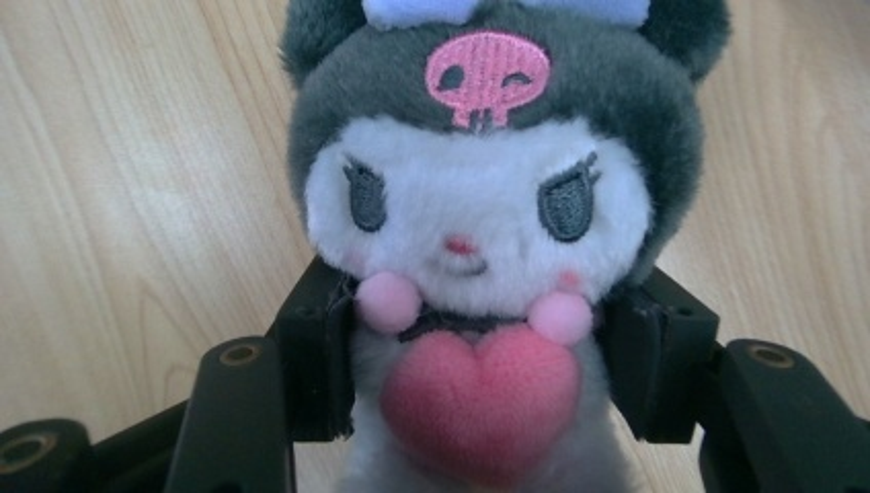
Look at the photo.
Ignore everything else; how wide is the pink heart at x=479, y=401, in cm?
2.4 cm.
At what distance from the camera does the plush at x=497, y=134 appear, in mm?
62 mm.
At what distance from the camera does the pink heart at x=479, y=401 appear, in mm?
62 mm.
